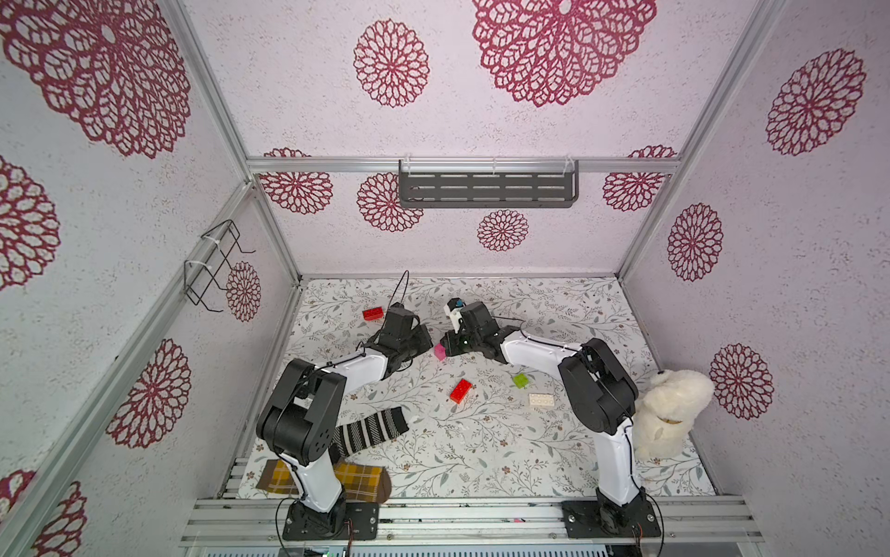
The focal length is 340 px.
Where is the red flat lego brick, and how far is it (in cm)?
(463, 387), 94.6 cm
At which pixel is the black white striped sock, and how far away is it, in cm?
(361, 434), 87.5 cm
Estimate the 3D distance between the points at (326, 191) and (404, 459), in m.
0.783
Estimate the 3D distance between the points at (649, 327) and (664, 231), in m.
0.311
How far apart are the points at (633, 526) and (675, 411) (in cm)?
24.8
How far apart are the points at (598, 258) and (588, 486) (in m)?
0.768
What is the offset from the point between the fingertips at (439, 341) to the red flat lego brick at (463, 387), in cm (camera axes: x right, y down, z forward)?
6.7, 12.2, -3.6
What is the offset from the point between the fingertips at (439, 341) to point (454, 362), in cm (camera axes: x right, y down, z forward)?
4.3, 6.4, 3.5
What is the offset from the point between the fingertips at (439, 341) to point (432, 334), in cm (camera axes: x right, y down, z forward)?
-2.4, -1.4, 9.8
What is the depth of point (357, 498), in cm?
78.4
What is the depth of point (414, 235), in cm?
115.2
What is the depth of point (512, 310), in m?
1.149
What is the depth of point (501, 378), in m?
0.985
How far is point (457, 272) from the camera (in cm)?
127.9
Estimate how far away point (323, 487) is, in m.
0.573
